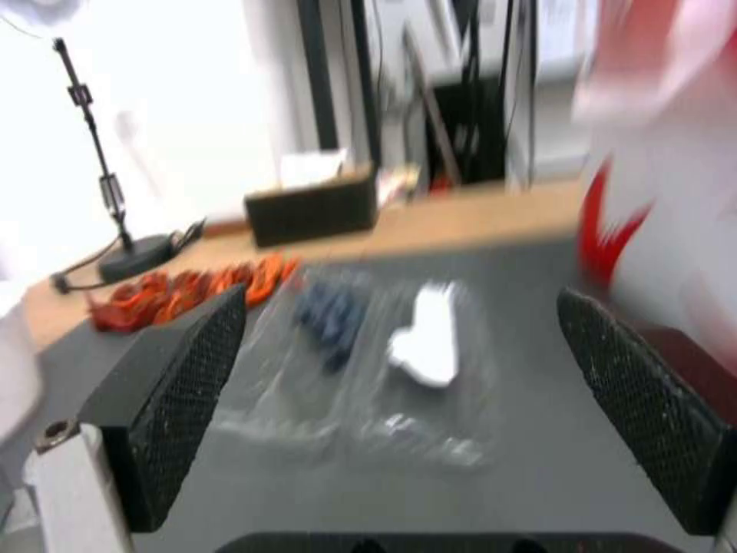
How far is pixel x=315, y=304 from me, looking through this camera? approx. 39.7cm
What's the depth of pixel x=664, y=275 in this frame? approx. 27.9cm
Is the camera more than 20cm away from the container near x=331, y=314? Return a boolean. true
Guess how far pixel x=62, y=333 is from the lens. approx. 55.0cm
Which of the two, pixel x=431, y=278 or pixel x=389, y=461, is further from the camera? pixel x=431, y=278
